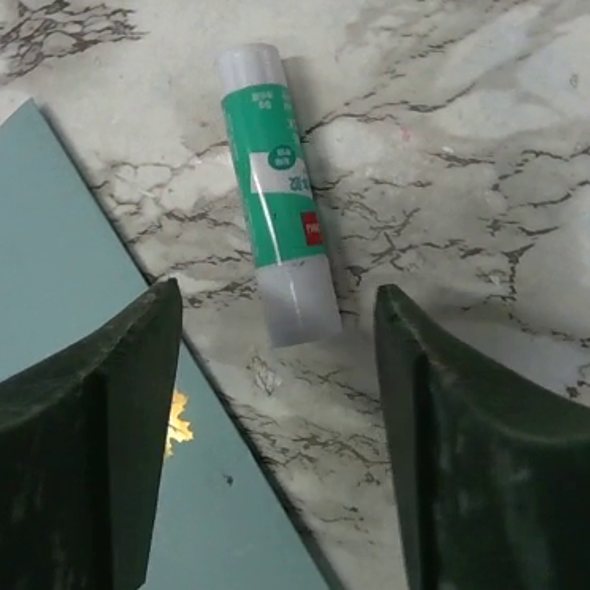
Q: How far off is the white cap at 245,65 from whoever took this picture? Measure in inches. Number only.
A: 6.7
